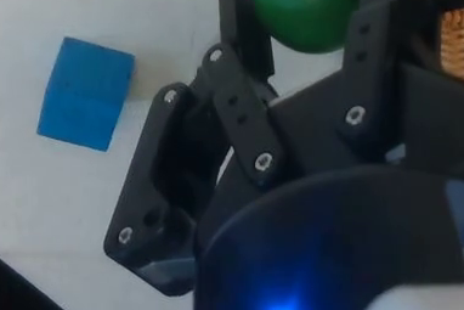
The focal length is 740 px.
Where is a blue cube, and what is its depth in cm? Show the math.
Position in the image: (88, 89)
Endpoints: (73, 142), (99, 46)
Size in pixels = √((99 - 73)² + (142 - 46)²) = 99 px
True size ≈ 6.7 cm
Depth = focal length · true size / size in pixels = 740 · 6.7 / 99 = 50.1 cm
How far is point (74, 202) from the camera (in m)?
0.631
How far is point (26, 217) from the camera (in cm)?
65.4
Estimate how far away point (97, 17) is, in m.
0.483
